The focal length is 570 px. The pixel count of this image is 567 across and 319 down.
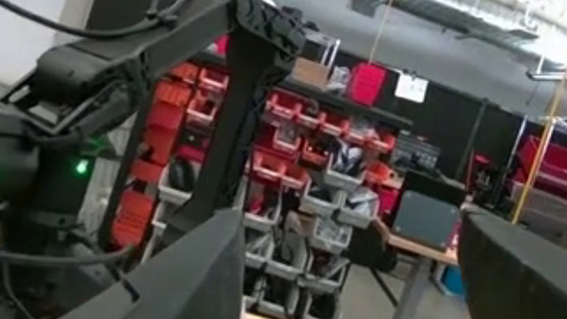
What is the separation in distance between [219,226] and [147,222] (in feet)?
8.838

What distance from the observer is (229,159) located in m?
0.633

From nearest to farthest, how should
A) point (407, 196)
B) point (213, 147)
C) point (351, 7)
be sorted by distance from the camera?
point (213, 147)
point (407, 196)
point (351, 7)

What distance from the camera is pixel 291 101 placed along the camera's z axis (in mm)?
2328

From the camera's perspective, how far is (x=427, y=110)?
4889 mm

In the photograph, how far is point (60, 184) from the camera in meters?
0.429

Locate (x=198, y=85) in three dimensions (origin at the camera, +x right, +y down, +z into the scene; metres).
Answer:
(-0.377, -0.331, 2.525)

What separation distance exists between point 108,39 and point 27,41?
512.9 centimetres

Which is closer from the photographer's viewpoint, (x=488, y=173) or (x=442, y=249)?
(x=442, y=249)

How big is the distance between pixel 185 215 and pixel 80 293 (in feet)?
0.727

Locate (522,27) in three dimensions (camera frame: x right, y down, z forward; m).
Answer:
(2.013, -1.115, 4.690)

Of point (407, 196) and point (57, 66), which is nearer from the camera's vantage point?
point (57, 66)

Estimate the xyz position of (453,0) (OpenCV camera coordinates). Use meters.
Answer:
(1.429, -1.332, 4.682)

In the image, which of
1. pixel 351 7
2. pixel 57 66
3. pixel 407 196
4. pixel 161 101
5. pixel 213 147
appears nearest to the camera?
pixel 57 66

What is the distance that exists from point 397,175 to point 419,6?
9.510 ft

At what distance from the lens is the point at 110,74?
434 mm

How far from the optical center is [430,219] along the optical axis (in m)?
2.324

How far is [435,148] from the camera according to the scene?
490.0 cm

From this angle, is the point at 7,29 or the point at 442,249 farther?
the point at 7,29

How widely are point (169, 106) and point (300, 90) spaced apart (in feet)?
2.144

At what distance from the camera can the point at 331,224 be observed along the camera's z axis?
235.0 cm

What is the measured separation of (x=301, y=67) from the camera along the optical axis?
2428mm

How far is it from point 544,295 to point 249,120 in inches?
22.20
